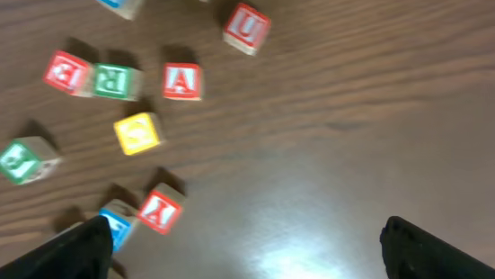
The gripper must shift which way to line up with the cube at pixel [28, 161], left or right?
Left

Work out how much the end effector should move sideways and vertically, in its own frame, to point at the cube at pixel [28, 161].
Left: 18.5cm / down: 6.1cm

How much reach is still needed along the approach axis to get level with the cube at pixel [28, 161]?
About 13.9cm

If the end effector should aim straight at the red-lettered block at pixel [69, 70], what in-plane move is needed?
Left: 14.8cm / up: 1.0cm

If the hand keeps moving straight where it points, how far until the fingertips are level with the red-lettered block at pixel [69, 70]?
About 17.2cm

